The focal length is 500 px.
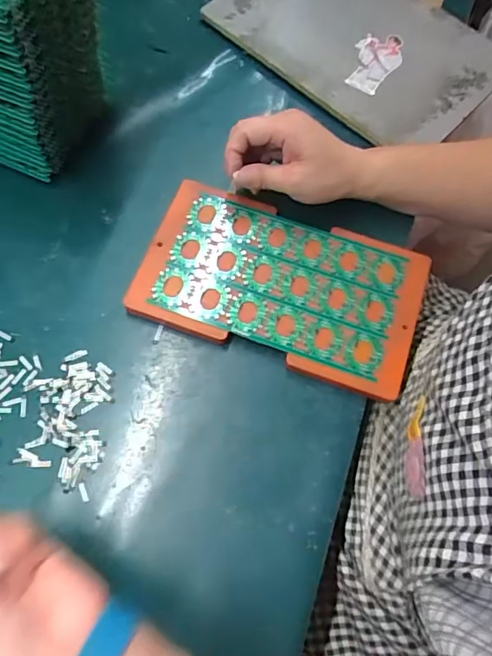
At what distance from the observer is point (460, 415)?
28.2 cm

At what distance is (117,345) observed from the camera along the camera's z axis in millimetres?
426

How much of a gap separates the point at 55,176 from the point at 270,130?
215mm

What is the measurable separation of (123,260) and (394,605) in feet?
1.192

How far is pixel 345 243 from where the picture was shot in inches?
17.63

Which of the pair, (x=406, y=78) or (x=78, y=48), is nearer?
(x=78, y=48)

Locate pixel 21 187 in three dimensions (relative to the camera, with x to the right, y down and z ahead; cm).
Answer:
(-21.4, -13.4, 47.7)

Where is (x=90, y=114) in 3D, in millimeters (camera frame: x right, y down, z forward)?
(-152, -208, 489)

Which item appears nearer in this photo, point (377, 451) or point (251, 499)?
point (251, 499)

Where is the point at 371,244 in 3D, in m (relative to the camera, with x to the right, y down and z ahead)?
(0.112, -0.074, 0.448)

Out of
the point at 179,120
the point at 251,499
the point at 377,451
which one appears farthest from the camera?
the point at 179,120

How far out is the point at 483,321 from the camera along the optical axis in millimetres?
301

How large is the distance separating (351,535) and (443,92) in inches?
17.57

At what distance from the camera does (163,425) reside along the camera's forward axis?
0.400m

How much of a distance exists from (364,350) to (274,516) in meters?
0.148

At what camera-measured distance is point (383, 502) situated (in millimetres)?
402

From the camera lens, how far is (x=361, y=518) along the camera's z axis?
1.354ft

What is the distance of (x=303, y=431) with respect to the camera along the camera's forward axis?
0.400 m

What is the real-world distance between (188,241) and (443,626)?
332mm

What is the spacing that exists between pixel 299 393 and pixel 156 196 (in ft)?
0.777

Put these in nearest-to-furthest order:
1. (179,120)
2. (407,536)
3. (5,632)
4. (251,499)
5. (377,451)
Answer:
1. (5,632)
2. (407,536)
3. (251,499)
4. (377,451)
5. (179,120)

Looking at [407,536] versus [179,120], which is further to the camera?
[179,120]

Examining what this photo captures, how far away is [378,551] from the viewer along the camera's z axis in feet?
1.287
